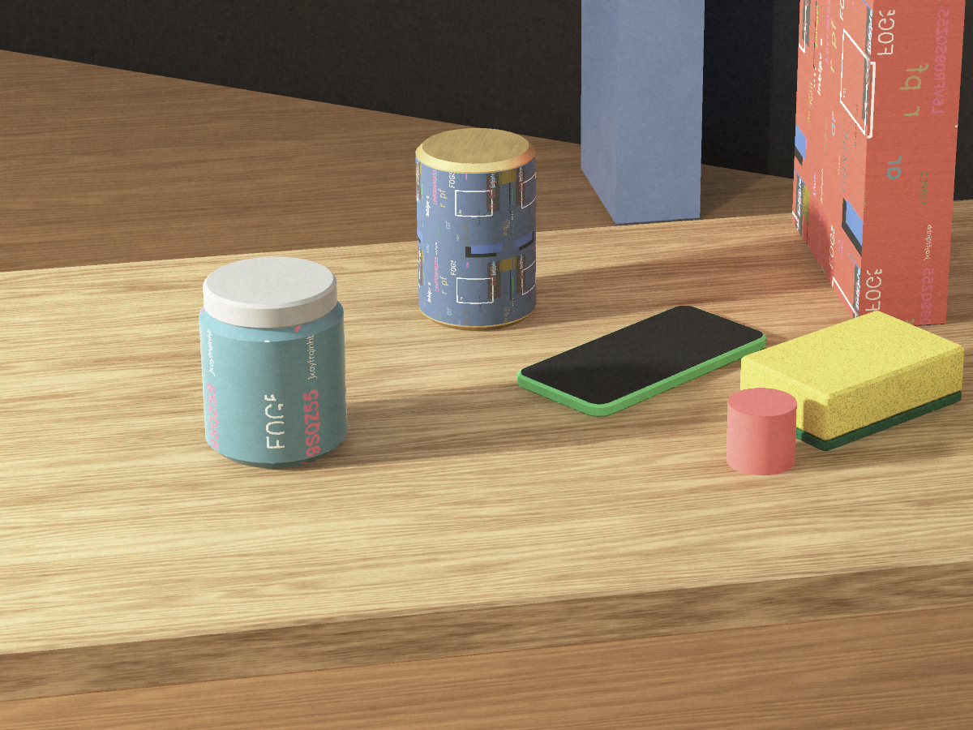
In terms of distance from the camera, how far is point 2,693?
1.391 meters

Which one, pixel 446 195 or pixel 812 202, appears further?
pixel 812 202

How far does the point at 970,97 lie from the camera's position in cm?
403.7

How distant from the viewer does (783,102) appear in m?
4.181

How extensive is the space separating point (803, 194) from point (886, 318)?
0.222 meters

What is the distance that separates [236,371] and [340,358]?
0.202 feet

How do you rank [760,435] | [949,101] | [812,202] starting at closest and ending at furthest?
[760,435] → [949,101] → [812,202]

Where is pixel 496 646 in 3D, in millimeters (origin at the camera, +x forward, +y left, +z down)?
(1431, -5, 144)

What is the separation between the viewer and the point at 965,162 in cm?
407.8

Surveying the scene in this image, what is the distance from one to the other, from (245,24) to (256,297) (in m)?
3.112

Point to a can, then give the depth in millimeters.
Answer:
[476, 229], 1711 millimeters

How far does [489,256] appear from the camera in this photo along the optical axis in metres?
1.719

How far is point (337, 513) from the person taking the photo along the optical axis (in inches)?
59.62

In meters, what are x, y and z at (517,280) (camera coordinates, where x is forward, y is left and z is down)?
(1.735, -0.019, -0.052)

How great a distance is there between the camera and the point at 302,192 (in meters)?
4.188

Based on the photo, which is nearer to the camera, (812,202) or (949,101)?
(949,101)

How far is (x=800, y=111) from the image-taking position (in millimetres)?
1863

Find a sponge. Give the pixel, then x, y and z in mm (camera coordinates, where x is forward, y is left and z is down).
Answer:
(859, 377), at (1587, -211, 7)

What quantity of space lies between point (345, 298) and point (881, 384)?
37.8cm
